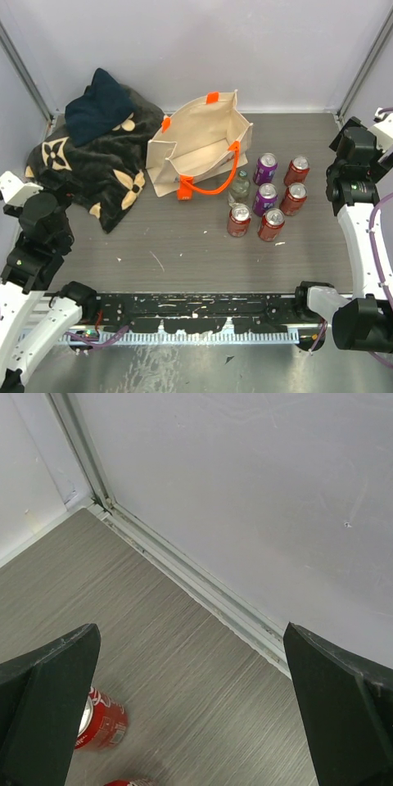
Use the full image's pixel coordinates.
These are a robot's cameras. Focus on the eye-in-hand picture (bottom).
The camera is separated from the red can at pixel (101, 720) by 318 mm.
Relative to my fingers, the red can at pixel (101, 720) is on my left.
